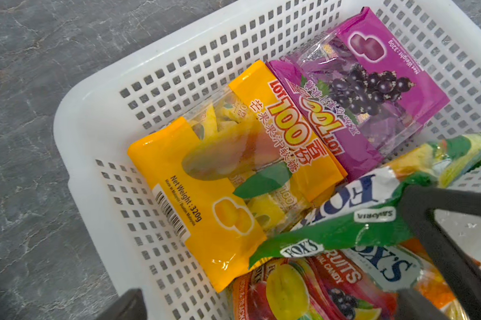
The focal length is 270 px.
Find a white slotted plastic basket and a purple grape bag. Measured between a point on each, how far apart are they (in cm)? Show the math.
White slotted plastic basket: at (124, 102), depth ≈ 22.6 cm
Purple grape bag: at (354, 80), depth ≈ 27.3 cm
Difference in the image plane ≈ 20.7 cm
Depth difference = 27.3 - 22.6 = 4.7 cm
Distance = sqrt(difference in the image plane^2 + depth difference^2) = sqrt(20.7^2 + 4.7^2) = 21.2 cm
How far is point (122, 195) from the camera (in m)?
0.196
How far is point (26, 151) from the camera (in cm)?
28.8
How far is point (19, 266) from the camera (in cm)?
25.5
